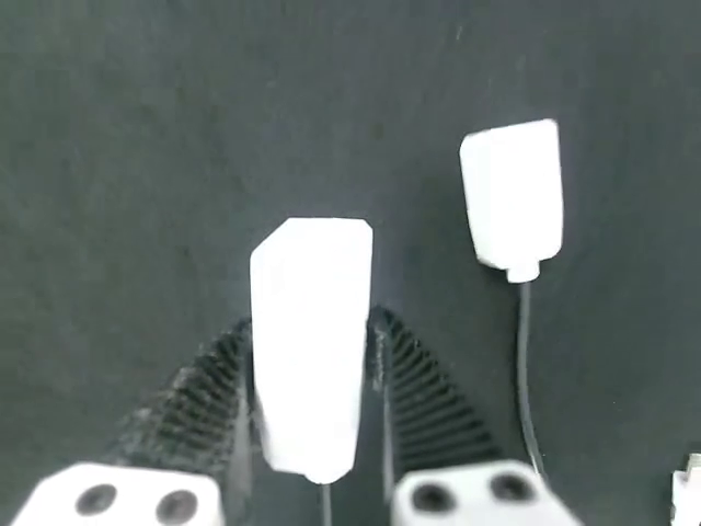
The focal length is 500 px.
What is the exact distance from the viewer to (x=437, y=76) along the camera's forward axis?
0.184 metres

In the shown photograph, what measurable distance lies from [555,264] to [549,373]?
46 millimetres

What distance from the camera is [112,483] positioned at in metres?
0.076

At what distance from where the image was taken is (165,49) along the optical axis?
0.541ft

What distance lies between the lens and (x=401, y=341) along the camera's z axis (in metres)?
0.116

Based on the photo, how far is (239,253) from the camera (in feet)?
0.583

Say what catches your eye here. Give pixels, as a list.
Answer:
- white connector block (313,274)
- thin cord (524,361)

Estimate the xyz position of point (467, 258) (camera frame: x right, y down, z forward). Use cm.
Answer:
(4.8, 0.1, 19.6)

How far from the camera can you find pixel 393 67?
0.592ft

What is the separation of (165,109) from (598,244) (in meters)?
0.175

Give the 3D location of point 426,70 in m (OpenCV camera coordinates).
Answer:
(0.030, -0.068, 0.183)

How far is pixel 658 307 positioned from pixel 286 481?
0.173 meters

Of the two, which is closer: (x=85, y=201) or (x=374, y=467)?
(x=85, y=201)

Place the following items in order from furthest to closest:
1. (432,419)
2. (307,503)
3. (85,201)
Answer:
(307,503) > (85,201) > (432,419)

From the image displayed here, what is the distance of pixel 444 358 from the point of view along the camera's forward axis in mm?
199

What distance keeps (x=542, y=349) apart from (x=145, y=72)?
0.183 meters

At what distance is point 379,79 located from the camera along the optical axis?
0.180 metres
